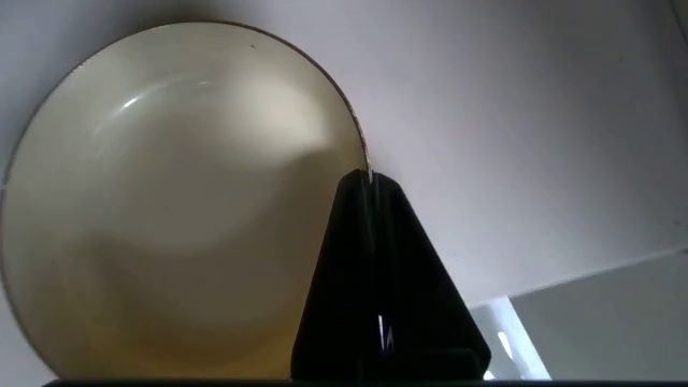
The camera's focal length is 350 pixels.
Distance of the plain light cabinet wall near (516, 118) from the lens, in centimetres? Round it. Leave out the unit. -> 15
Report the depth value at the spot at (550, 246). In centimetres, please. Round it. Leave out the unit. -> 15
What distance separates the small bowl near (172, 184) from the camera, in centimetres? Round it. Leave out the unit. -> 16
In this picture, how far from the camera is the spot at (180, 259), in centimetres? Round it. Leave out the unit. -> 16
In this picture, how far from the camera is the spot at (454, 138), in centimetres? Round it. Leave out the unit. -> 16
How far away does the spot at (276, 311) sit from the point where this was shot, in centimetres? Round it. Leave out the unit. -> 15
